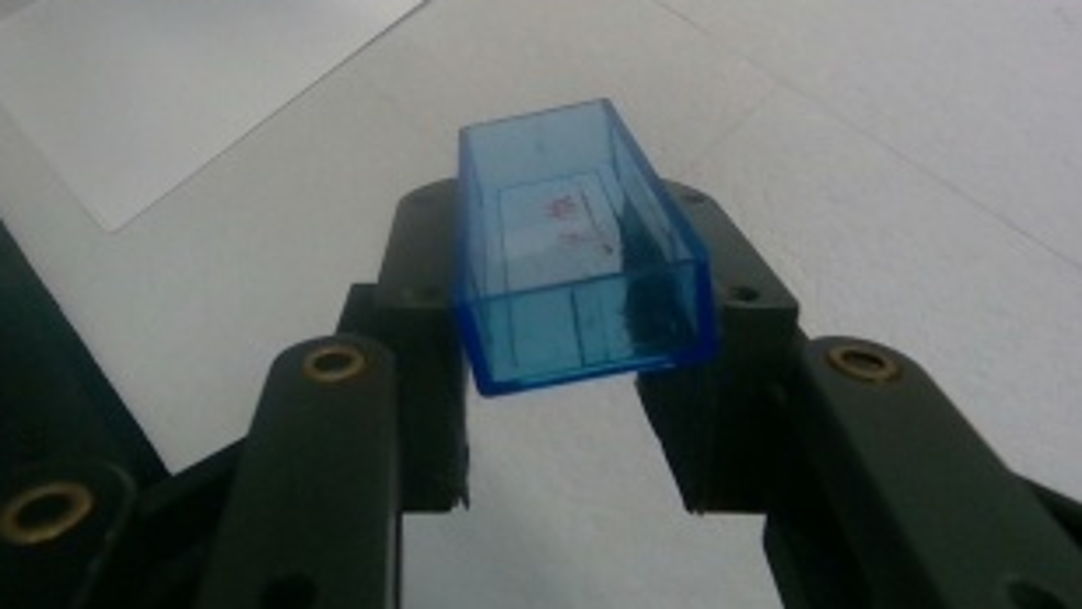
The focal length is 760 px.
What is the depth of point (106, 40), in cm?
25.8
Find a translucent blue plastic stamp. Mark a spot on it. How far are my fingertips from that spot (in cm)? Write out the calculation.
Where the fingertips would meet: at (542, 242), depth ~ 11.2 cm
Translucent blue plastic stamp: at (583, 302), depth ~ 7.4 cm
Ahead = object depth - fingertip depth = 7.4 - 11.2 = -3.8 cm
Right of the fingertips ~ 0.1 cm
Down from the fingertips ~ 0.4 cm
Total distance = sqrt(ahead**2 + right**2 + down**2) = sqrt((-3.8)**2 + 0.1**2 + 0.4**2) = 3.8 cm
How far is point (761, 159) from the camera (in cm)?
21.9
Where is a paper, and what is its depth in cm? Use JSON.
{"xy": [141, 68], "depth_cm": 25.0}
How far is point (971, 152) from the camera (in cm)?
21.7
